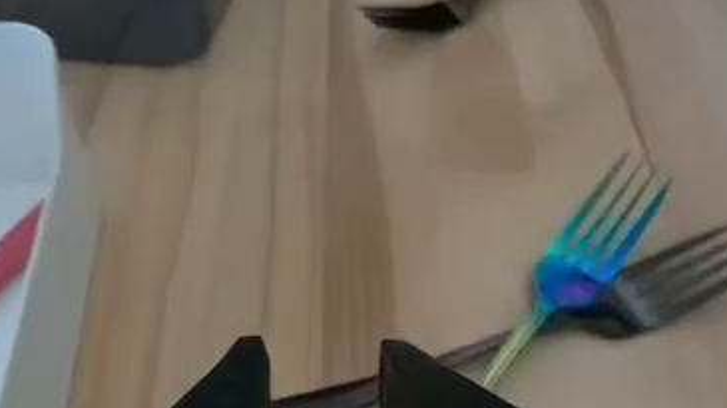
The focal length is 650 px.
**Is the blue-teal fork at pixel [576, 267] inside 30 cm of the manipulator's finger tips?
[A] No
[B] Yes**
[B] Yes

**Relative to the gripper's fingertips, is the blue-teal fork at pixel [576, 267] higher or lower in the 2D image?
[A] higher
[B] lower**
[A] higher

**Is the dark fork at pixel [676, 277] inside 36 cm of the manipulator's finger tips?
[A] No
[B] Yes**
[B] Yes

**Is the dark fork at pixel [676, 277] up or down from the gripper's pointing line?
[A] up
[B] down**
[B] down

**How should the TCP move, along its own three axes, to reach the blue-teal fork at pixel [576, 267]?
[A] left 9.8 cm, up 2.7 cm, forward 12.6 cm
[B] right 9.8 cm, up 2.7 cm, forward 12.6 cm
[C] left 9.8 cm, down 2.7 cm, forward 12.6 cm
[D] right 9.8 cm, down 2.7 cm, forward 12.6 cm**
[D] right 9.8 cm, down 2.7 cm, forward 12.6 cm

